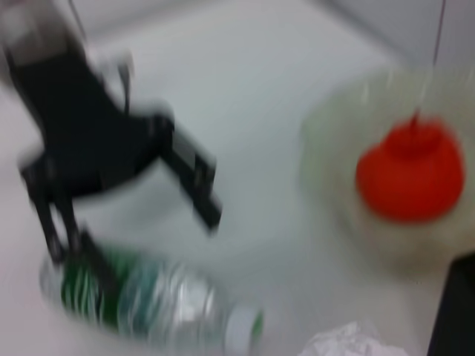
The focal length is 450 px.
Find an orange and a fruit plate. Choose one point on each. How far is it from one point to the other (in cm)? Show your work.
Orange: pixel (408, 170), depth ≈ 36.1 cm
Fruit plate: pixel (326, 148), depth ≈ 42.5 cm
Gap in the image plane ≈ 5.8 cm
Depth gap = 42.5 - 36.1 = 6.4 cm
Straight-line distance = sqrt(gap in the image plane^2 + depth gap^2) = sqrt(5.8^2 + 6.4^2) = 8.6 cm
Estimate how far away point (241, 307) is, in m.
0.33
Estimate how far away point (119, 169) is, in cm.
25.9
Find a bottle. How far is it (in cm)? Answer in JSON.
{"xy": [148, 304], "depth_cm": 32.4}
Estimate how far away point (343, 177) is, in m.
0.42
